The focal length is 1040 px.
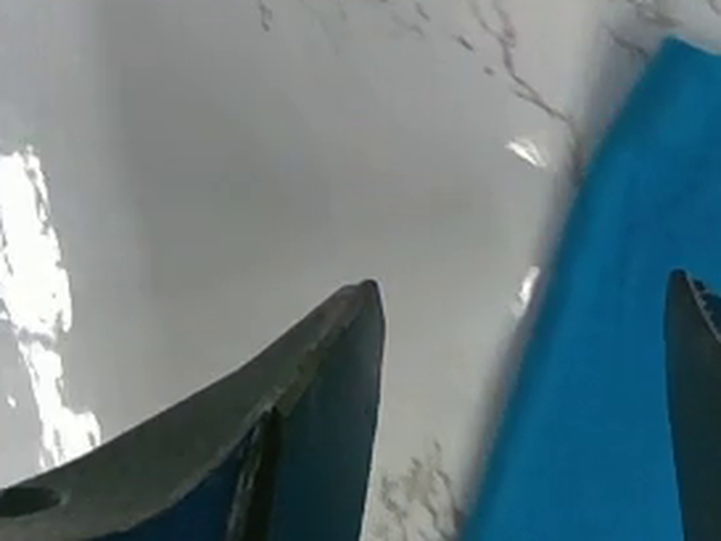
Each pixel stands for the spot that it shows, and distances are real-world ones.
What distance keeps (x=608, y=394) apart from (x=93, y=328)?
0.08 m

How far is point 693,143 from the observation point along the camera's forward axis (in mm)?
165

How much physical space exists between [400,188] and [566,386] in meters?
0.05

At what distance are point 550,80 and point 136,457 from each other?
0.10 meters

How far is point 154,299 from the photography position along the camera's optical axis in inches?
6.45

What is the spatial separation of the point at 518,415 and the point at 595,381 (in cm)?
1.4

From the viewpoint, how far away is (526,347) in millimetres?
175

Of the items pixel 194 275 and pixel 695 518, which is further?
pixel 194 275

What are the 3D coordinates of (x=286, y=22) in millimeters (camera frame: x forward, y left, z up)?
(153, 11, 37)

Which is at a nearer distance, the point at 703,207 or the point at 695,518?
the point at 695,518

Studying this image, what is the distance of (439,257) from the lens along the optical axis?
168mm

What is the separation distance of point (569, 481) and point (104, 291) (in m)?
0.08

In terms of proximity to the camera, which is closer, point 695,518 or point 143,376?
point 695,518

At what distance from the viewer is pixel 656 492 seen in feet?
0.61

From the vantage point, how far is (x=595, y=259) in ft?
0.56

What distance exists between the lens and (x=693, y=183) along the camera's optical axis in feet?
0.55

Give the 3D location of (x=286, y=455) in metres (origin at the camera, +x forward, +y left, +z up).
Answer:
(0.096, 0.006, -0.016)

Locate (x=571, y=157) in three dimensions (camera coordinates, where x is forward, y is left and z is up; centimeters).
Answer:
(16.6, -3.4, 1.8)

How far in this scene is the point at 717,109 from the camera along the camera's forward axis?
0.16 metres

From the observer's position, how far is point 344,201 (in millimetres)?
163

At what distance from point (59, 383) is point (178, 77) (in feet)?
0.16
